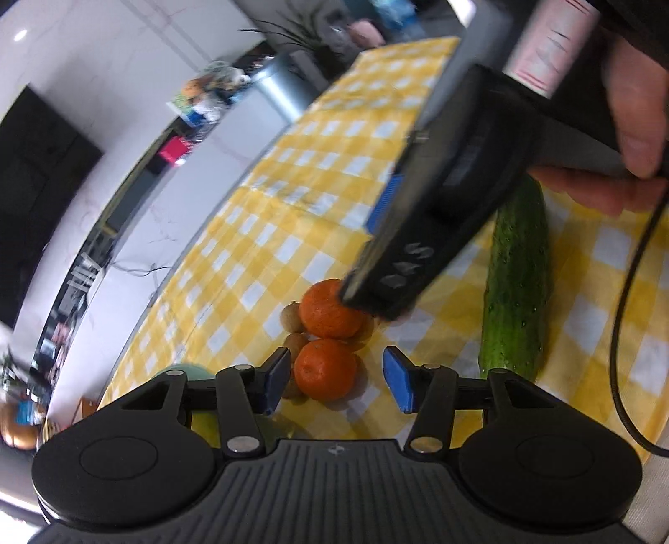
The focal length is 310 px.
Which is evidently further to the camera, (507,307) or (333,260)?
(333,260)

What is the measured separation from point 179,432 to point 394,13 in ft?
8.766

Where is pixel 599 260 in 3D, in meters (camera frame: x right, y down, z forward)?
(0.167, -0.012, 0.146)

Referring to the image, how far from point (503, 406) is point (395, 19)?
104.66 inches

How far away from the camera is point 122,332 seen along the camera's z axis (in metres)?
1.450

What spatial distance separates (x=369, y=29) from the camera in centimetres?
162.5

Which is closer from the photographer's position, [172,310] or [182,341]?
[182,341]

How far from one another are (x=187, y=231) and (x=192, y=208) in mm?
128

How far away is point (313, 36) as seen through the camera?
5.078 feet

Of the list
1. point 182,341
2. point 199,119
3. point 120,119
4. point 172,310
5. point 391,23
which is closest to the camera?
point 182,341

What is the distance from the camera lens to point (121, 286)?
4.556 ft

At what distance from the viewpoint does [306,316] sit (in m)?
0.211

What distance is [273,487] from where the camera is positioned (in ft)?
0.148

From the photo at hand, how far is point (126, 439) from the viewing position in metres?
0.051

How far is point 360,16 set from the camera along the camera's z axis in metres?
1.817

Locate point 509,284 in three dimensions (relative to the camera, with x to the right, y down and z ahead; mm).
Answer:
(90, 2, 144)

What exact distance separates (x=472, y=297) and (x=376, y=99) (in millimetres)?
340

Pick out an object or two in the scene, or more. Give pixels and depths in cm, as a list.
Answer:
- cucumber (519, 285): 14.1 cm
